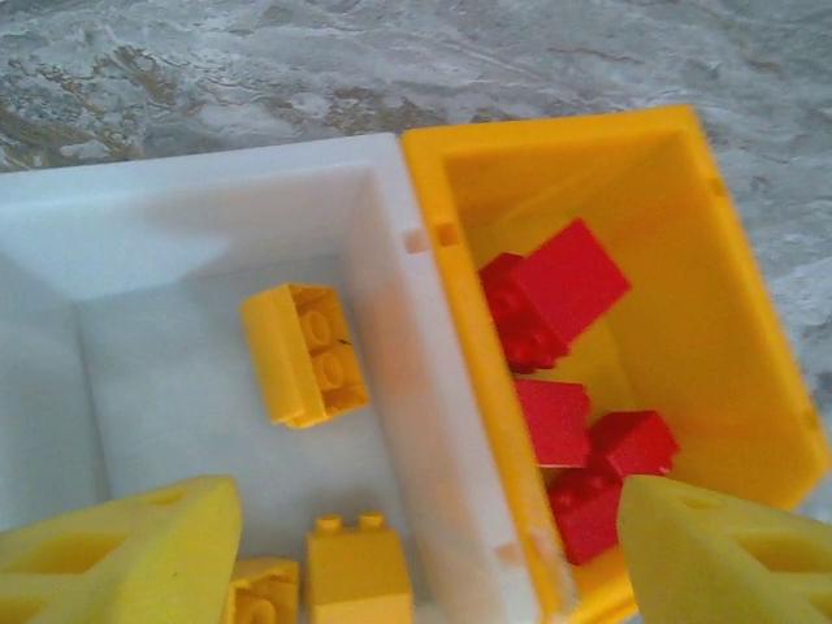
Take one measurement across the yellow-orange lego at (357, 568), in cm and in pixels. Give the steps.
True size ≈ 3.3 cm
Endpoints: (308, 568), (406, 568)
Apparent size = 406 - 308 = 98 px
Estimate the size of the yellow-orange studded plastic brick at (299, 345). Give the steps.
True size ≈ 4.7 cm
Endpoints: (282, 287), (323, 420)
Apparent size = √((323 - 282)² + (420 - 287)²) = 139 px
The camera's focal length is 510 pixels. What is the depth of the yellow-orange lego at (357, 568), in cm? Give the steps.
Depth = focal length × true size / apparent size = 510 × 3.3 / 98 = 17.2 cm
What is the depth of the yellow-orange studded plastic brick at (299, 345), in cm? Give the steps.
Depth = focal length × true size / apparent size = 510 × 4.7 / 139 = 17.2 cm
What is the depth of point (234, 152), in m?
0.137
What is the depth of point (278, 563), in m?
0.174
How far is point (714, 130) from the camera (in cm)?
30.5
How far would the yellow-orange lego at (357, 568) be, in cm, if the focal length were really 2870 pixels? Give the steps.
Depth = focal length × true size / apparent size = 2870 × 3.3 / 98 = 96.6 cm
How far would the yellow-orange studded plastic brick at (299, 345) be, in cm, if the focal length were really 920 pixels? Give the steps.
Depth = focal length × true size / apparent size = 920 × 4.7 / 139 = 31.1 cm
